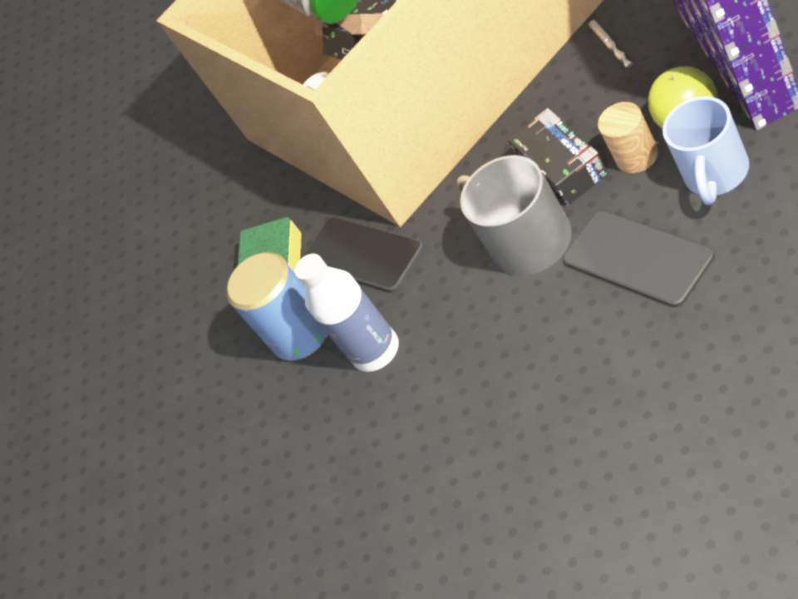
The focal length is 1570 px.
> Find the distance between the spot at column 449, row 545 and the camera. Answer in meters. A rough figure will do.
1.5 meters.
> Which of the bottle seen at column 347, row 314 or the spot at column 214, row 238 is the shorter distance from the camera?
The bottle seen at column 347, row 314.
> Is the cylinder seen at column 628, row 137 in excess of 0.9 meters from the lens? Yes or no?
Yes.
